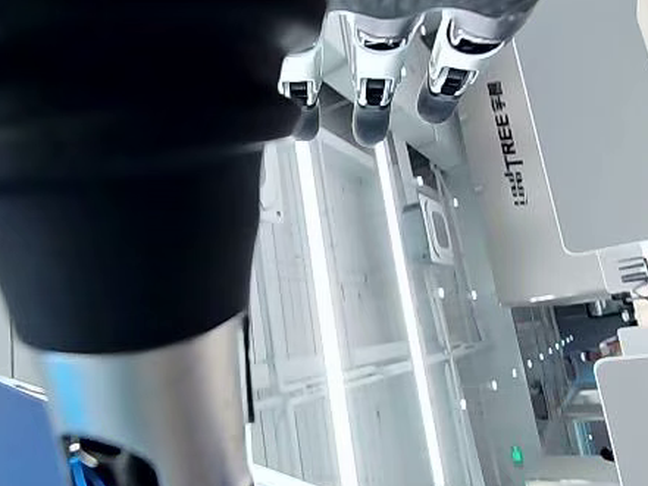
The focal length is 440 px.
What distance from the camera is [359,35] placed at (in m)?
0.14

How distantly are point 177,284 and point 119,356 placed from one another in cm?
1.3

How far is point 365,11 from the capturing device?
0.312 ft

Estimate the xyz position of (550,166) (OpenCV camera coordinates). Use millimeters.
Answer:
(341, -116, 686)

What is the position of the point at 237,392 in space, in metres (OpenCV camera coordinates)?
(-0.015, 0.025, 0.073)

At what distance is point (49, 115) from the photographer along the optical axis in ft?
0.15

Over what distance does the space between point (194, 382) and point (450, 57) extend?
0.446ft

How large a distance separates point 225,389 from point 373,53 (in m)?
0.13

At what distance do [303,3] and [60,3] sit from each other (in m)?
0.03

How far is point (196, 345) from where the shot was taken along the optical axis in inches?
2.47

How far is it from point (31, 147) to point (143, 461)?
0.05 metres

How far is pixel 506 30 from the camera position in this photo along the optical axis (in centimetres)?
11.8

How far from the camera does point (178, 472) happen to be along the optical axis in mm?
66

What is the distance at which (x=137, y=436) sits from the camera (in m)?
0.06

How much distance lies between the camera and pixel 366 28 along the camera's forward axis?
134 millimetres

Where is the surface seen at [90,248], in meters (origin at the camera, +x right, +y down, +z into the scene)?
(-0.029, 0.001, 0.053)

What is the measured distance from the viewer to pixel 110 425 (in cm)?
6.1
